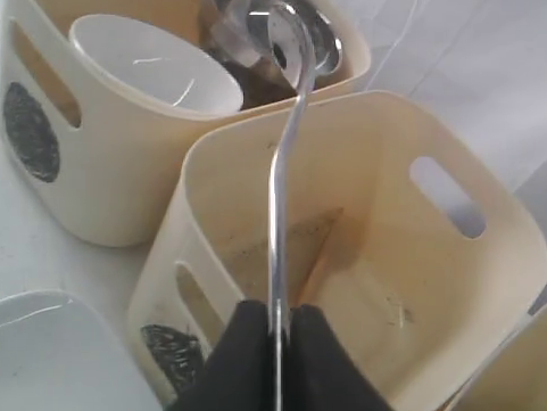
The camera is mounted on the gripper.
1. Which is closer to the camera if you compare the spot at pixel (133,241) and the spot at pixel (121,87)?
spot at pixel (121,87)
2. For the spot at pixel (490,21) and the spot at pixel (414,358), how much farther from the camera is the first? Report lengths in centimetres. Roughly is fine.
15
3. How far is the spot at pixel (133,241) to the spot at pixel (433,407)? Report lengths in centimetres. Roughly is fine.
22
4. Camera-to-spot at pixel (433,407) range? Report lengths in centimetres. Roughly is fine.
25
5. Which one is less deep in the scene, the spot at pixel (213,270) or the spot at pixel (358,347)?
spot at pixel (213,270)
